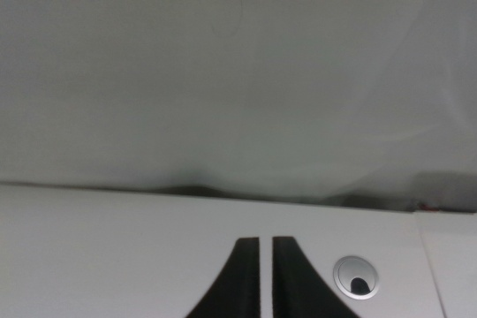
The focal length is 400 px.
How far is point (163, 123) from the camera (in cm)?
46.2
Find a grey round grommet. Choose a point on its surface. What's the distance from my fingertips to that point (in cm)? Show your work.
Where the fingertips would meet: pixel (273, 268), depth ≈ 11.9 cm
Grey round grommet: pixel (355, 275), depth ≈ 49.4 cm
Forward = object depth - fingertip depth = 49.4 - 11.9 = 37.5 cm
Right of the fingertips ≈ 12.5 cm
Down from the fingertips ≈ 10.9 cm
Distance = √(forward² + right² + down²) = √(37.5² + 12.5² + 10.9²) = 41.0 cm
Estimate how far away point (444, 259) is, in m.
0.534
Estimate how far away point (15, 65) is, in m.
0.389
